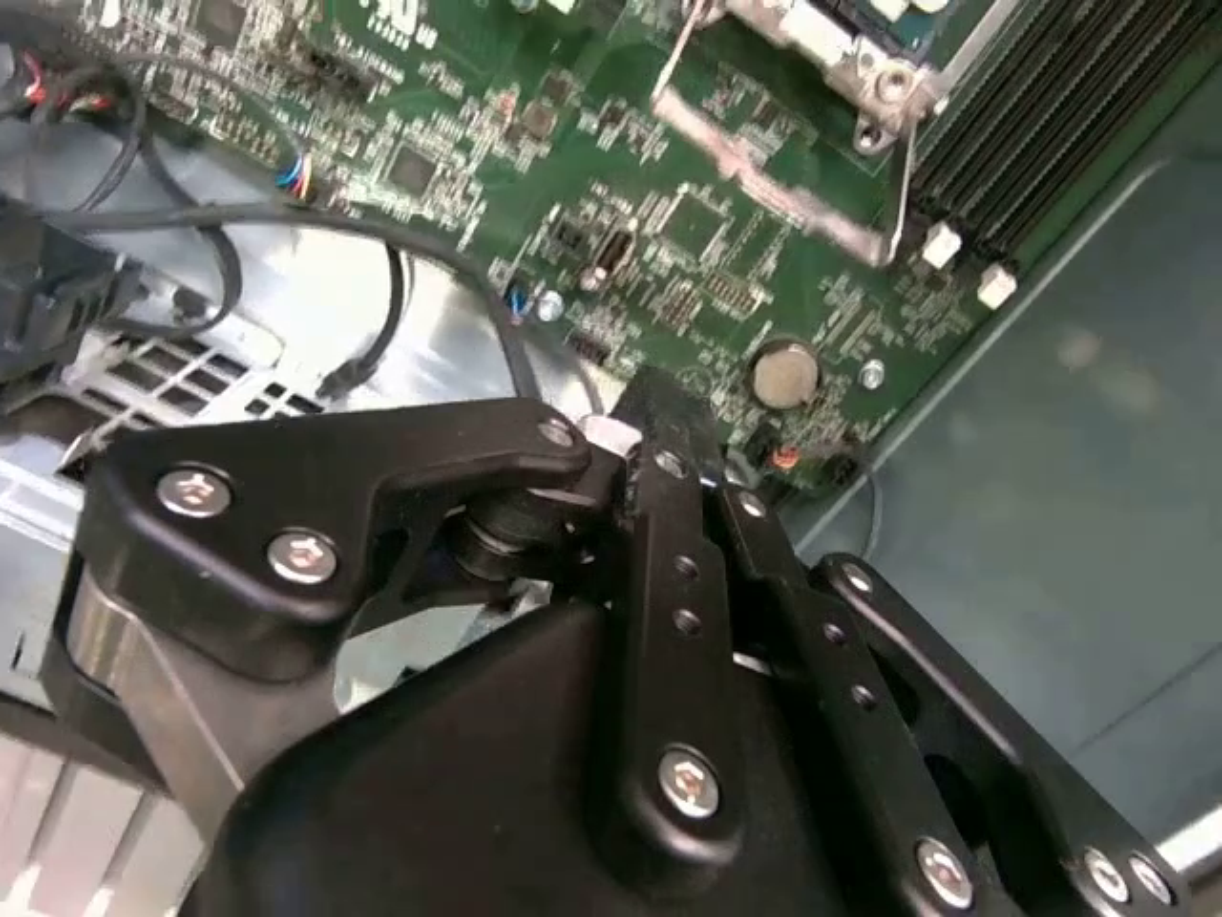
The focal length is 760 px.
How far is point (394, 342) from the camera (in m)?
0.250
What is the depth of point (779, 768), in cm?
8.1
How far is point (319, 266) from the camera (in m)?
0.239
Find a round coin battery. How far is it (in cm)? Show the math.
Location: (783, 373)
Endpoints: (746, 387), (817, 363)
Apparent span = √((817 - 746)² + (387 - 363)²) = 75 px
True span ≈ 2.2 cm
Depth = focal length × true span / apparent span = 760 × 2.2 / 75 = 22.3 cm
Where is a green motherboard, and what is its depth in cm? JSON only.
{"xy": [631, 211], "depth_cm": 21.6}
